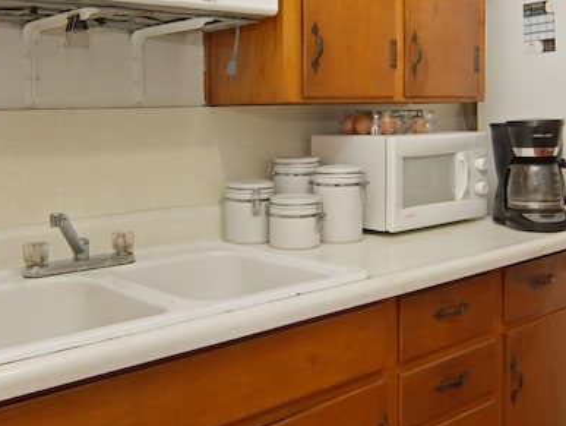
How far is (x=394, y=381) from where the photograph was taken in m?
1.65

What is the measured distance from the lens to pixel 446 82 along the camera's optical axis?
7.31 ft

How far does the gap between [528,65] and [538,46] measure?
0.07m

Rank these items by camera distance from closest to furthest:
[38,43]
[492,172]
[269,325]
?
1. [269,325]
2. [38,43]
3. [492,172]

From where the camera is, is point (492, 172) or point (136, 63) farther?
point (492, 172)

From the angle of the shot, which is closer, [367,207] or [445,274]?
[445,274]

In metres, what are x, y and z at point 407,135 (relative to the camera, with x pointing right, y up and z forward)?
(0.35, 0.22, 2.12)

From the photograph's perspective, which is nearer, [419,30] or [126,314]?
[126,314]

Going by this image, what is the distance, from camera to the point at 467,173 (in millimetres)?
2293

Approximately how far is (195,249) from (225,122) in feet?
1.34

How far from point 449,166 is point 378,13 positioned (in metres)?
0.54

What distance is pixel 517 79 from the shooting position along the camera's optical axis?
8.65 ft

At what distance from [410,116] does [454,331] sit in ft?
2.47

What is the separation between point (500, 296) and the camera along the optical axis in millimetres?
1938

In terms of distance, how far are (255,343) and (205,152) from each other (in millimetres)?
837

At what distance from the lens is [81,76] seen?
5.81 feet

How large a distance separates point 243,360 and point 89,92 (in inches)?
32.7

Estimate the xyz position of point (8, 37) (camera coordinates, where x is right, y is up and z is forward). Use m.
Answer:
(-0.62, 0.40, 1.64)

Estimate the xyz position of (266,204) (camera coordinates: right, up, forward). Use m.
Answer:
(-0.04, 0.02, 1.98)

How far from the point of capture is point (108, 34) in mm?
1804

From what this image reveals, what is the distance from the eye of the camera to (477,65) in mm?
2337

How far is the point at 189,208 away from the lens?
2.00m

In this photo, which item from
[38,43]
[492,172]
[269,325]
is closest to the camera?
[269,325]
